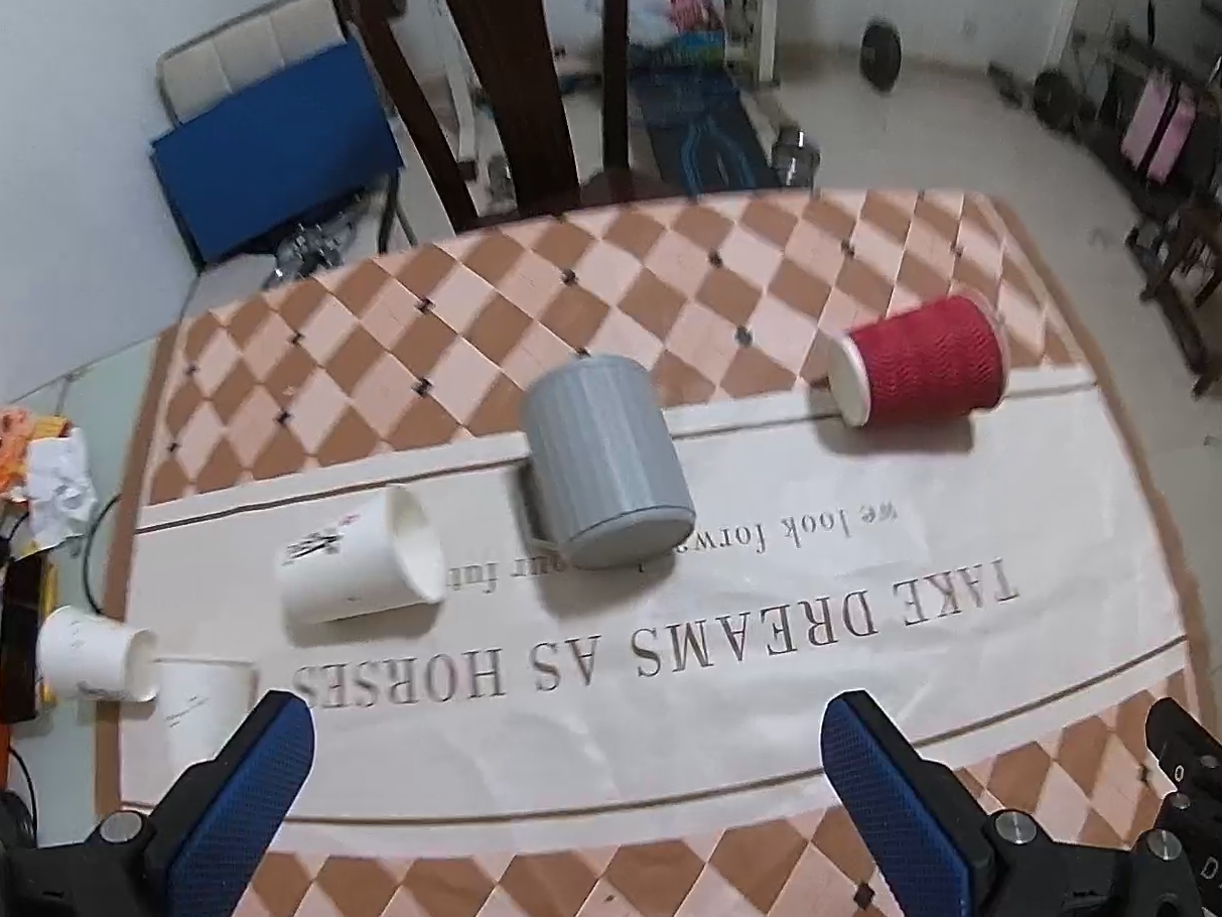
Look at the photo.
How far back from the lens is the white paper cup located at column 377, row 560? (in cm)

31.9 cm

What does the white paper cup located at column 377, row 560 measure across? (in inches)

2.3 in

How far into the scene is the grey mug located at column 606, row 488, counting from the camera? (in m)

0.305 m

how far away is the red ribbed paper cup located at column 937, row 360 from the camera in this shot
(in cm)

32.2 cm

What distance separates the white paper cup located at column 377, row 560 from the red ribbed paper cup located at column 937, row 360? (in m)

0.349 m

